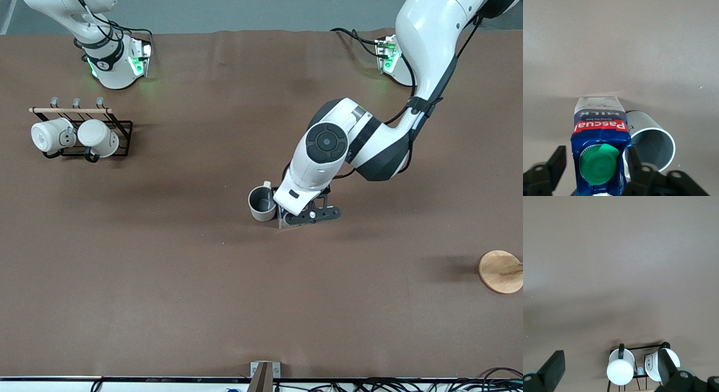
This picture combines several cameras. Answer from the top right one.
Give the sideways, vertical and forward/back distances from the fingertips to the milk at column 601, row 130.
Move 6 mm right, 33 mm up and 9 mm back.
how far left-right is the cup at column 652, row 147 relative to the hand
Around 95 mm right.
Distance from the jaw tips to the cup at column 652, row 147 along the approach axis?
Approximately 127 mm.
